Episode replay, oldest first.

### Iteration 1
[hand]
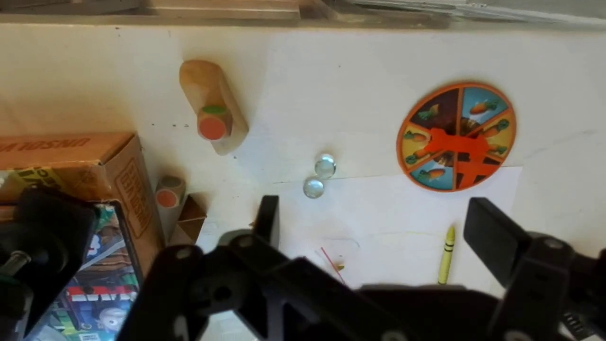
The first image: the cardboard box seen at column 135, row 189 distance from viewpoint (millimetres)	262

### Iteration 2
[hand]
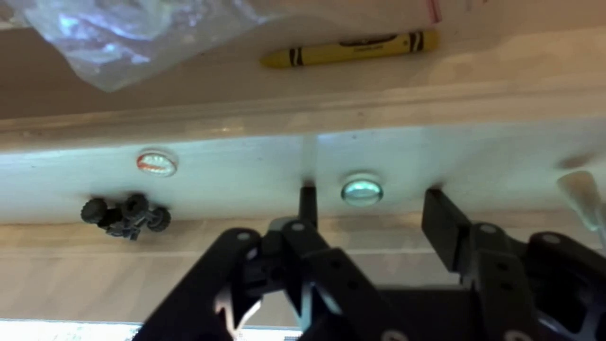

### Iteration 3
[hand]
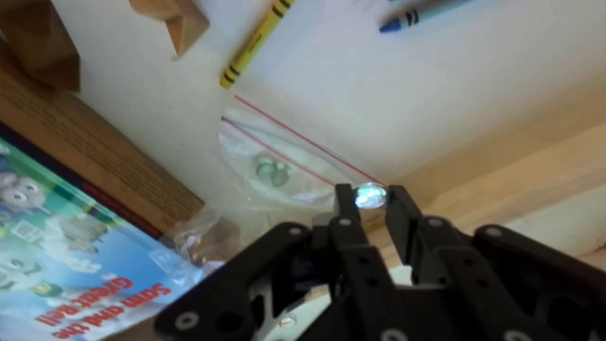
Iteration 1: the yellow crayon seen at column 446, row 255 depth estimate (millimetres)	338
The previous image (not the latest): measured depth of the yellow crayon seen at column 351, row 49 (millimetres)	174
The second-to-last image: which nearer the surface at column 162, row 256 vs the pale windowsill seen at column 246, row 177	pale windowsill seen at column 246, row 177
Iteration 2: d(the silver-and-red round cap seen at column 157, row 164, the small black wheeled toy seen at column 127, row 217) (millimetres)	48
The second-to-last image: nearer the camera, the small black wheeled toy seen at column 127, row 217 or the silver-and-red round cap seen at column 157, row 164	silver-and-red round cap
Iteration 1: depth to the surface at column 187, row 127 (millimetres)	271
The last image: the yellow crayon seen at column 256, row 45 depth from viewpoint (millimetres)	211
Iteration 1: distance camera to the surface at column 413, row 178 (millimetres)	299
